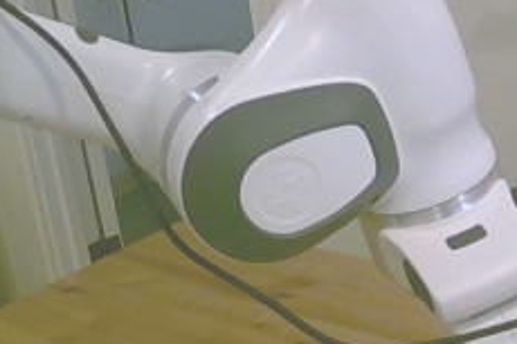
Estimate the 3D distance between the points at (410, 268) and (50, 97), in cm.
22.0
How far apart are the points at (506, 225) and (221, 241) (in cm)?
15.0
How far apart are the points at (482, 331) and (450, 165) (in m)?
0.087
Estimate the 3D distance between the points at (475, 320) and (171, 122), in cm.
18.7
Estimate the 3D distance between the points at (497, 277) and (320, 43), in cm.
14.6
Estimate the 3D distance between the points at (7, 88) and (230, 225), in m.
0.154
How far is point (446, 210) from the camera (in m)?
0.472
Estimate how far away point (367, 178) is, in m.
0.437
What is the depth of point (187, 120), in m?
0.443
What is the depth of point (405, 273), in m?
0.480
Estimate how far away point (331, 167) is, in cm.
42.7
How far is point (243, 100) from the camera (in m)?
0.428
